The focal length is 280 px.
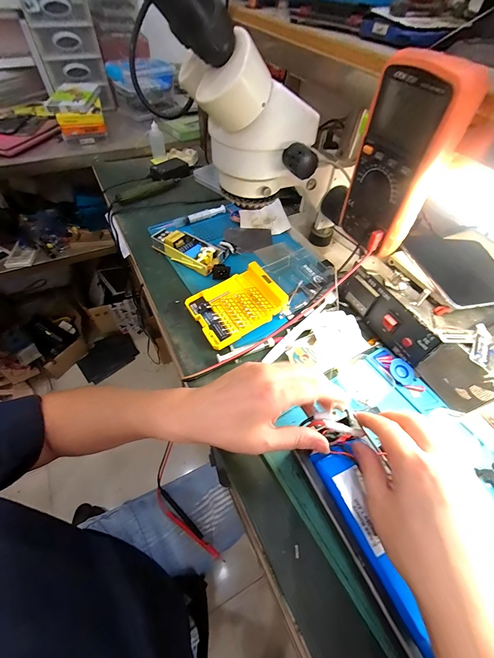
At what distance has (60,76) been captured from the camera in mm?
790

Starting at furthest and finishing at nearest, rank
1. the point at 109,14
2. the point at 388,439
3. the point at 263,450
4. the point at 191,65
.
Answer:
the point at 109,14 → the point at 191,65 → the point at 263,450 → the point at 388,439

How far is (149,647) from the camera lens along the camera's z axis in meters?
0.286

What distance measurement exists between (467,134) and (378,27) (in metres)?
0.188

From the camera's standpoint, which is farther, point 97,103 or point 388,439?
point 97,103

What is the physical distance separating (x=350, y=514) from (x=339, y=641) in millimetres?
111

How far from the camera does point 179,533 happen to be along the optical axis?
48.5 centimetres

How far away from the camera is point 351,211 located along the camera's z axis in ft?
1.183

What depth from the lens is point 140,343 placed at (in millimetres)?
1278

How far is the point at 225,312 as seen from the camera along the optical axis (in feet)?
1.426

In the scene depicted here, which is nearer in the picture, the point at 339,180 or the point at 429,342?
the point at 429,342

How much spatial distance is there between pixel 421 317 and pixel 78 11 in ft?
3.419

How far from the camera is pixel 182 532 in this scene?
488 millimetres

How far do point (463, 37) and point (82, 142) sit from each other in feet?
2.646

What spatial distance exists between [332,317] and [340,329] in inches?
0.98

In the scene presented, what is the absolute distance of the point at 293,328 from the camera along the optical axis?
0.437m

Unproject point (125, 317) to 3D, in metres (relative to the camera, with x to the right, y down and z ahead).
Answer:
(-0.547, -0.051, 1.262)

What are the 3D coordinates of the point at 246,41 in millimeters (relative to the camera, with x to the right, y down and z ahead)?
(-1, -253, 246)

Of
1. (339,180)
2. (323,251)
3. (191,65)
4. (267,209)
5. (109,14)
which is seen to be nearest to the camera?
(191,65)

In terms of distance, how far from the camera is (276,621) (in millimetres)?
787

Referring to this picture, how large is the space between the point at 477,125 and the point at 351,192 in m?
0.124

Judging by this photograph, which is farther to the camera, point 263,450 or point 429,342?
point 429,342

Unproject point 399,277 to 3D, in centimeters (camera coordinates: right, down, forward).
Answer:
(20.7, -7.0, 37.8)
